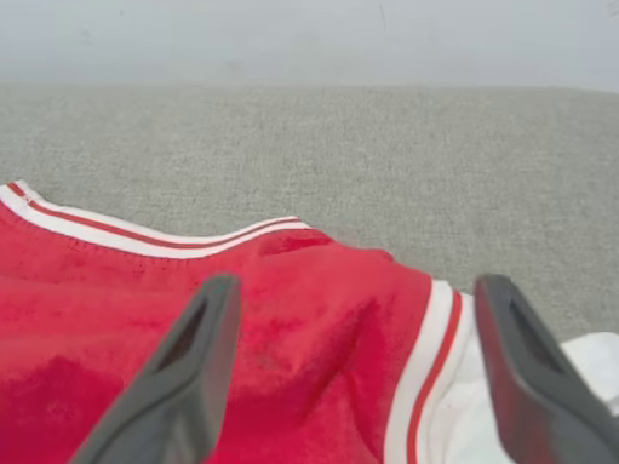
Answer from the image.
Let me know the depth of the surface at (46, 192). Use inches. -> 12.1 in
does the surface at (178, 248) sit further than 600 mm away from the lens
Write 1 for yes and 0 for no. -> 0
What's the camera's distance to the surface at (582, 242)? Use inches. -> 10.7 in
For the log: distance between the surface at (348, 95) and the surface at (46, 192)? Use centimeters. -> 18.8 cm
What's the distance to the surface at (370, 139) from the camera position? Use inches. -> 13.2 in
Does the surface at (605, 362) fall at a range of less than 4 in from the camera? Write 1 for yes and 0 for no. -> 0
